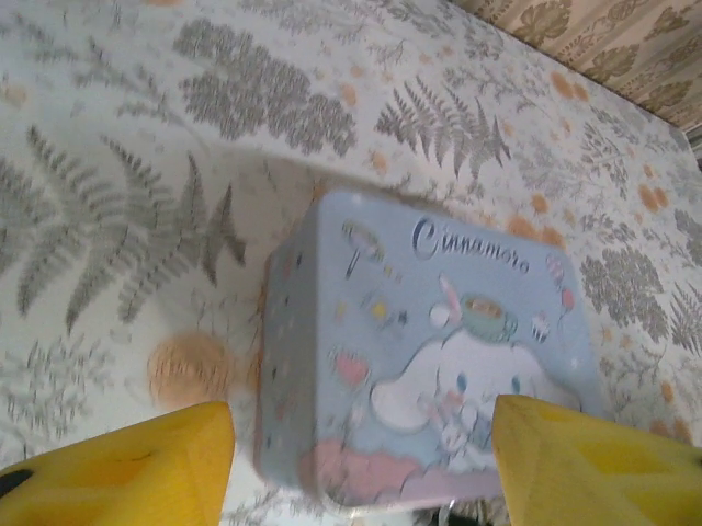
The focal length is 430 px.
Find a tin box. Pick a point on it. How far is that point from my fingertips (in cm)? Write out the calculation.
Where the fingertips would meet: pixel (363, 419), depth ~ 9.4 cm
Tin box: pixel (408, 315), depth ~ 18.7 cm
Forward = object depth - fingertip depth = 18.7 - 9.4 = 9.3 cm
Right of the fingertips ~ 2.2 cm
Down from the fingertips ~ -1.2 cm
Distance = sqrt(forward**2 + right**2 + down**2) = sqrt(9.3**2 + 2.2**2 + (-1.2)**2) = 9.6 cm
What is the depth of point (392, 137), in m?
0.33
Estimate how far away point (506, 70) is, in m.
0.46
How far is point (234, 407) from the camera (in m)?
0.21
